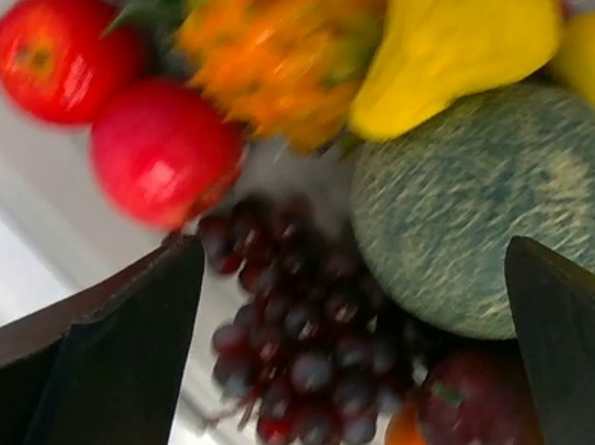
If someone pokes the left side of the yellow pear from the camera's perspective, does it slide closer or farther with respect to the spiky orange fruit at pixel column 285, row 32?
farther

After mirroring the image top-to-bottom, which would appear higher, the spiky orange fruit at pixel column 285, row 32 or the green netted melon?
the green netted melon

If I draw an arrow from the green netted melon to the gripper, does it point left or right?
left

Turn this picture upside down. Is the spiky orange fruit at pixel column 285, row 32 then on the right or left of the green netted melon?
right

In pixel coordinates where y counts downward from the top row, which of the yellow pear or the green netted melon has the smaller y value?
the yellow pear

